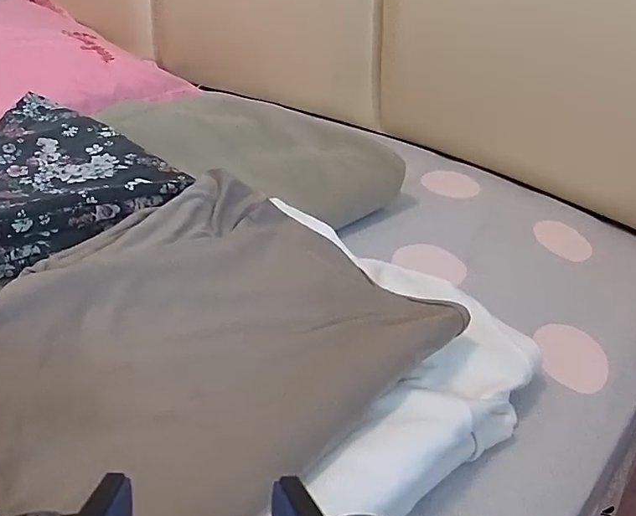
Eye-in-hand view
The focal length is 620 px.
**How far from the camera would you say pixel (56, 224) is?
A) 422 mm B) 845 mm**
A

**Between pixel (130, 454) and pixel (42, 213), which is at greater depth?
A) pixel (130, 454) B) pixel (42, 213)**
B

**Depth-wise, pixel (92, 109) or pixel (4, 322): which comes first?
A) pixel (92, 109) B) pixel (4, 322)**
B

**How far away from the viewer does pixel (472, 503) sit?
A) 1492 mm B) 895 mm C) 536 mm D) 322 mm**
D

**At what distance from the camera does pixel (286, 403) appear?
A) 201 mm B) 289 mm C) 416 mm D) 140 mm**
B

